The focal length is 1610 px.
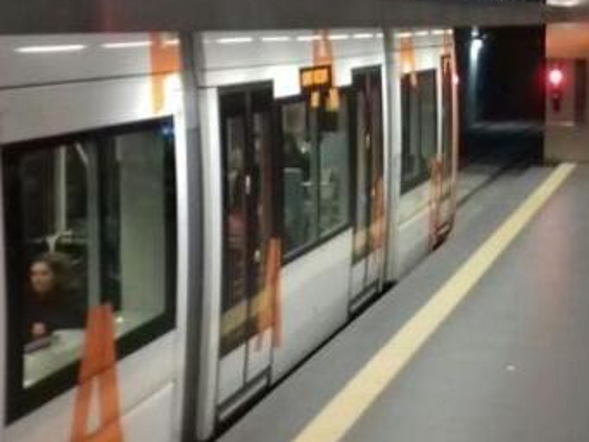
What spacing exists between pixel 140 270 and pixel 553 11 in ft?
57.4

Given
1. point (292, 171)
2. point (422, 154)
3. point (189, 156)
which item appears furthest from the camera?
point (422, 154)

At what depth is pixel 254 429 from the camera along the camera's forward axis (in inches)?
324

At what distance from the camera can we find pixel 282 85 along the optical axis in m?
9.79

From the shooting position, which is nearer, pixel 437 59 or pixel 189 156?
pixel 189 156

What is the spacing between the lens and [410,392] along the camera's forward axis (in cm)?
919

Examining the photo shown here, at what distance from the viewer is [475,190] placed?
2426 cm

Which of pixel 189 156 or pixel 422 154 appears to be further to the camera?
pixel 422 154

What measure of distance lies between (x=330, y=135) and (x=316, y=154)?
503 millimetres

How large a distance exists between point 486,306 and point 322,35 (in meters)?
2.55

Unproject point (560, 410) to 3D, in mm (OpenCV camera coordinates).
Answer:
(1463, 1043, 8816)

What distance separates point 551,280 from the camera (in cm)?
1363

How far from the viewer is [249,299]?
29.2 feet

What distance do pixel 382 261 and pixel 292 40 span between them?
3.60 meters

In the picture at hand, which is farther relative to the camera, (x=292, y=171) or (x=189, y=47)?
(x=292, y=171)

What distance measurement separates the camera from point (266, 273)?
931cm

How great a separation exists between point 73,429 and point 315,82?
15.9ft

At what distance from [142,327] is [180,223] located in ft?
2.18

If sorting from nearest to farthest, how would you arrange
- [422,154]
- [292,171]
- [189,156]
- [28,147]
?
[28,147] → [189,156] → [292,171] → [422,154]

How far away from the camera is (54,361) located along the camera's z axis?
6.17 meters

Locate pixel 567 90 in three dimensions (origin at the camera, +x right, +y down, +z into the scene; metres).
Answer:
(4.72, -2.26, 27.66)

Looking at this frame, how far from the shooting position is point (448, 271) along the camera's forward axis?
13856mm

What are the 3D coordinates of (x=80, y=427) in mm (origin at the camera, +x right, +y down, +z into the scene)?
(-837, 810, 6434)
